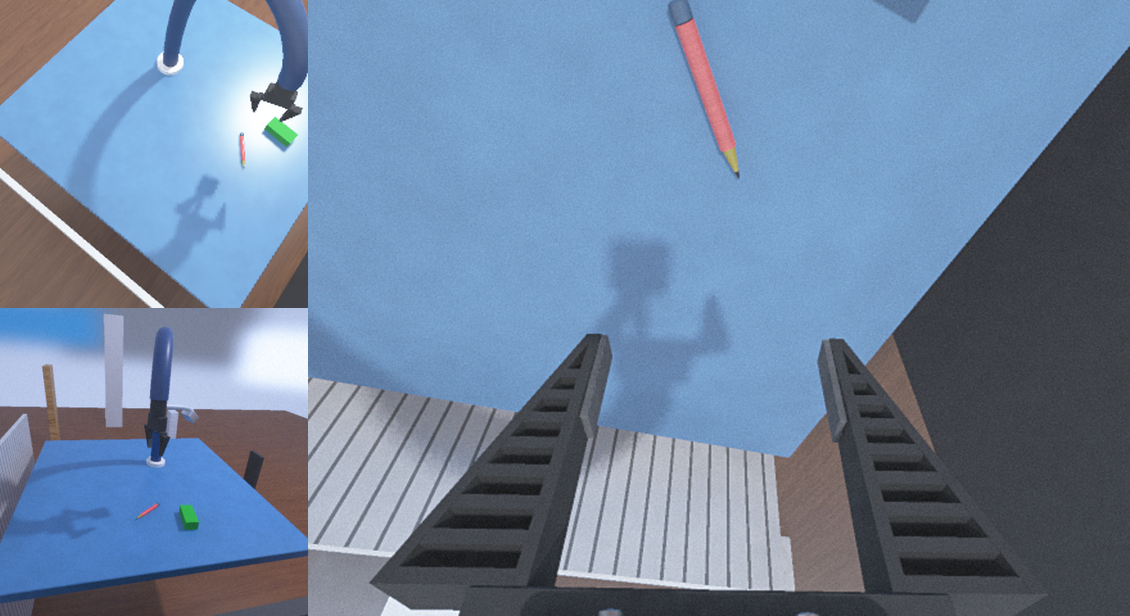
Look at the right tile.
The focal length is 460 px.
Depth-wise, along the approach, the marker at <704, 78> lies in front of the fingers by 21.9 cm.
The sideways correction needed to align the end effector with the marker at <704, 78> is 1.0 cm left.
